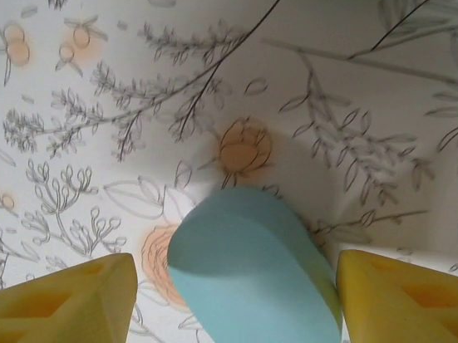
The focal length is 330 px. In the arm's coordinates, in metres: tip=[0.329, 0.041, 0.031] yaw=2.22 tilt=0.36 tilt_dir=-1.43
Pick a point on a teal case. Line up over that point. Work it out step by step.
Teal case: pixel (248, 268)
Spot straight below the gripper: (236, 267)
Gap right in the picture: about 0.004 m
Gap up in the picture: about 0.002 m
Picture right, in the arm's axes = (cos(yaw), sin(yaw)) = (cos(2.22), sin(2.22)) = (-0.605, 0.797)
Picture up, in the arm's axes = (-sin(yaw), cos(yaw)) = (-0.797, -0.605)
Move = gap right * picture right + gap up * picture up = 0.004 * (-0.605, 0.797) + 0.002 * (-0.797, -0.605) = (-0.004, 0.002) m
Target = tip + move = (0.329, 0.041) + (-0.004, 0.002) = (0.325, 0.043) m
Length of the move = sqrt((-0.004)^2 + 0.002^2) = 0.004 m
Lined up before moving (within 0.02 m)? 0.004 < 0.02, so yes
